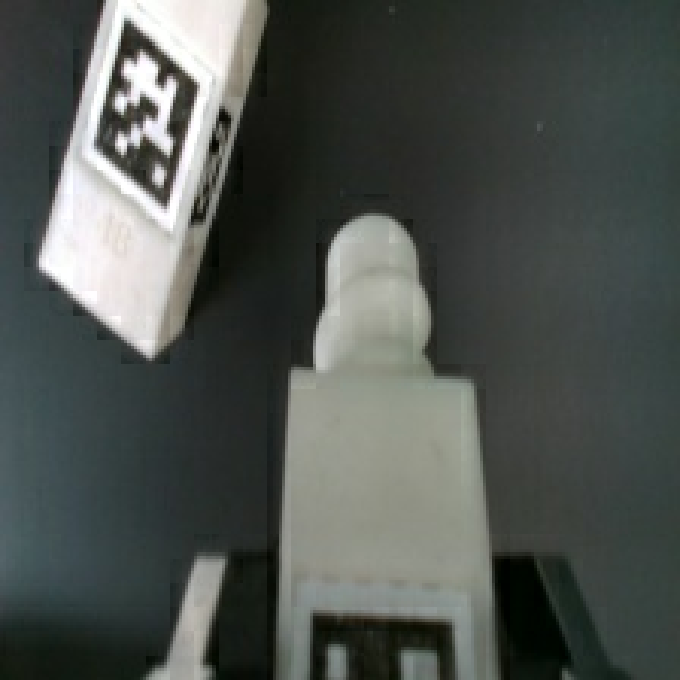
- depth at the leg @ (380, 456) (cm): 7.3
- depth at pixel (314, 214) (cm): 15.3
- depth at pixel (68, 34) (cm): 14.4
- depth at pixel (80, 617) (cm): 15.8
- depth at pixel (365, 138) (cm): 15.2
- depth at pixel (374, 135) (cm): 15.2
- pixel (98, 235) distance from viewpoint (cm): 12.0
